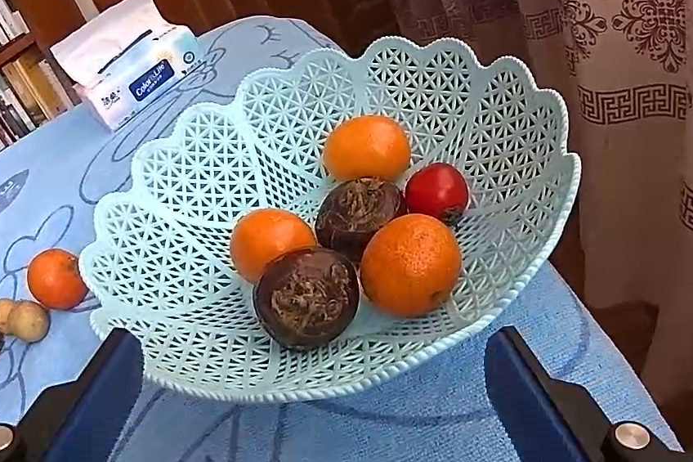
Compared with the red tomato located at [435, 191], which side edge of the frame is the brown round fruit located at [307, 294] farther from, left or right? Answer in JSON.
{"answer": "right"}
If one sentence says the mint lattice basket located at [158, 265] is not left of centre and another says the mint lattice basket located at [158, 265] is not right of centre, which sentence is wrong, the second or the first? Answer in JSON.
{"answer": "the first"}
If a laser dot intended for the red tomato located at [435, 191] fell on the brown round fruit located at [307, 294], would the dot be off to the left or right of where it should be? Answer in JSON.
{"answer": "left"}
